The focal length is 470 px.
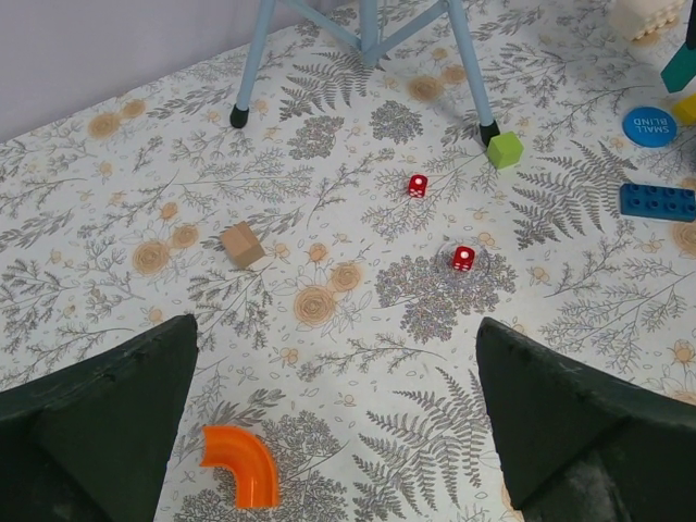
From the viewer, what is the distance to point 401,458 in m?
0.384

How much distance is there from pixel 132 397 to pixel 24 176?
0.566 metres

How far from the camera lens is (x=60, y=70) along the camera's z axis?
53.4 centimetres

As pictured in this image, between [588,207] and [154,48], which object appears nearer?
[588,207]

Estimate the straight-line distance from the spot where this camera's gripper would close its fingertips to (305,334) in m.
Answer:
0.292

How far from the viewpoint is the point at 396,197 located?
0.488 meters

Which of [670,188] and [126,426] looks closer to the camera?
[126,426]

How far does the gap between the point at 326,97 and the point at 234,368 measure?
0.327 metres

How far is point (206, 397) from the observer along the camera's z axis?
1.368 feet

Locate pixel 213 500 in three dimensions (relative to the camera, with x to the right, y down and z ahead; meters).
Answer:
(-0.111, 0.199, 0.381)

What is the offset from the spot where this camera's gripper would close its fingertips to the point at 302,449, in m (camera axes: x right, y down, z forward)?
(-0.033, 0.139, 0.243)

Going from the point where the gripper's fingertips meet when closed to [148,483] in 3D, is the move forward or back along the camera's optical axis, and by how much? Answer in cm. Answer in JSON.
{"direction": "back", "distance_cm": 3.9}

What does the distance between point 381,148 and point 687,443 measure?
48.1 cm

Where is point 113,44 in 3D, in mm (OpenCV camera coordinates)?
(-272, -252, 536)

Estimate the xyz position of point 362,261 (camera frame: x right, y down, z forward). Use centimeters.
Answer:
(1.4, 0.1, 46.1)

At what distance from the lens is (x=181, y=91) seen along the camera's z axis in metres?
0.575

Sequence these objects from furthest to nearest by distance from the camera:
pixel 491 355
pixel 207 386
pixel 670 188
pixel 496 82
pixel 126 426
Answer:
pixel 496 82 > pixel 670 188 > pixel 207 386 > pixel 491 355 > pixel 126 426

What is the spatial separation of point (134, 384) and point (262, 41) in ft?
1.427

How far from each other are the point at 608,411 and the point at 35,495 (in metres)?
0.091

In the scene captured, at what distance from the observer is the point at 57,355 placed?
1.459 feet

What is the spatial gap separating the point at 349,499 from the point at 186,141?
41.7cm

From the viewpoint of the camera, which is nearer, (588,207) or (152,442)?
(152,442)

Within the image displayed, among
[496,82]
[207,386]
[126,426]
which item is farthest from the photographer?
[496,82]

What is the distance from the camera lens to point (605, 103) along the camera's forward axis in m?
0.517

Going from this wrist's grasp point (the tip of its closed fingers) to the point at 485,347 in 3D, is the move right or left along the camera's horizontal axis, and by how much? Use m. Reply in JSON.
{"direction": "right", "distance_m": 0.045}

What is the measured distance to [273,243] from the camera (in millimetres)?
477

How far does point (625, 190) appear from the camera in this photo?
46.3 cm
